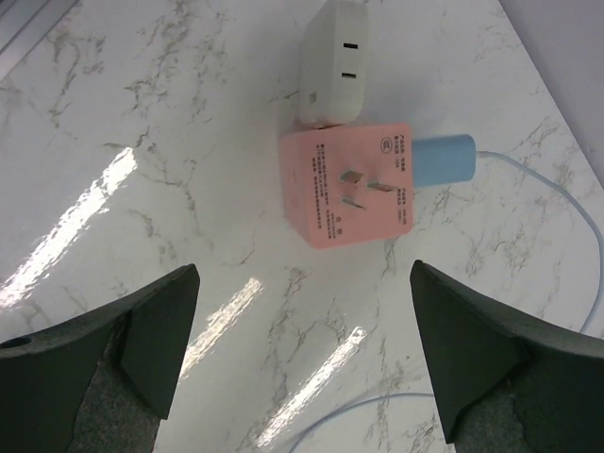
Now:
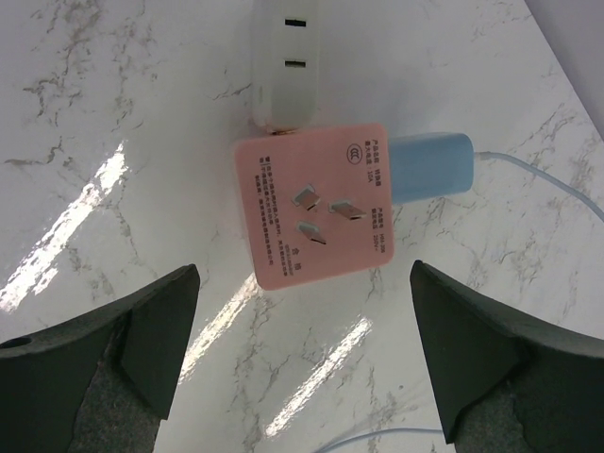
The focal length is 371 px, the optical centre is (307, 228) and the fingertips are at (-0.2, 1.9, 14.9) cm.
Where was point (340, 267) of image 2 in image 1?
[371, 233]
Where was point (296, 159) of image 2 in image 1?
[343, 146]
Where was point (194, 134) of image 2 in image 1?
[251, 129]
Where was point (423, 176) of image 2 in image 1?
[436, 165]
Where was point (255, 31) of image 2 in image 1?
[307, 49]
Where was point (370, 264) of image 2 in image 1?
[394, 233]
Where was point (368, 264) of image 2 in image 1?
[393, 233]
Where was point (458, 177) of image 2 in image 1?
[463, 170]
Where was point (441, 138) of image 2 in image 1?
[451, 137]
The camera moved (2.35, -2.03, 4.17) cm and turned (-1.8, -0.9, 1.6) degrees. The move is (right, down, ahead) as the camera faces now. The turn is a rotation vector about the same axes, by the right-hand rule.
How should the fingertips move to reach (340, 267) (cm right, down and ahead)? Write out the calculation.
Match in image 1: (371, 233)
Lens distortion: small
Corrected for the turn = (371, 233) rotated by (1.8, 0.9, -1.6) degrees = (377, 219)
Parallax in y = 219 - 267 = -48 px
Pixels from centre = 219 - 228 = -9 px
Depth = (focal length × move down - pixels from centre × move ahead) / parallax = (371 × (-2.03) - (-9) × 4.17) / (-48) = (-753.13 - (-37.53)) / (-48) = -715.6 / (-48) = 14.9 cm
Right of the camera = (x - centre x) × depth / focal length = (340 - 307) × 14.9 / 371 = 1.3 cm
Down from the camera = (y - centre y) × depth / focal length = (267 - 228) × 14.9 / 371 = 1.6 cm
Offset = (right, down, depth) - fingertips = (1.3, 1.6, 14.9) - (-0.2, 1.9, 14.9) = (1.5, -0.3, 0.0) cm
Between the fingers? yes
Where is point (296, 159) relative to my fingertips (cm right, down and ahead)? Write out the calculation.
Match in image 1: (343, 146)
Lens distortion: small
Corrected for the turn = (343, 146) rotated by (1.8, 0.9, -1.6) degrees = (347, 132)
Parallax in x = 347 - 296 = 51 px
Pixels from centre = 347 - 307 = 40 px
Depth = (focal length × move right - pixels from centre × move ahead) / parallax = (371 × 2.35 - 40 × 4.17) / 51 = (871.85 - 166.8) / 51 = 705.05 / 51 = 13.8 cm
Right of the camera = (x - centre x) × depth / focal length = (296 - 307) × 13.8 / 371 = -0.4 cm
Down from the camera = (y - centre y) × depth / focal length = (159 - 228) × 13.8 / 371 = -2.6 cm
Offset = (right, down, depth) - fingertips = (-0.4, -2.6, 13.8) - (-0.2, 1.9, 14.9) = (-0.2, -4.5, -1.1) cm
Between the fingers? no
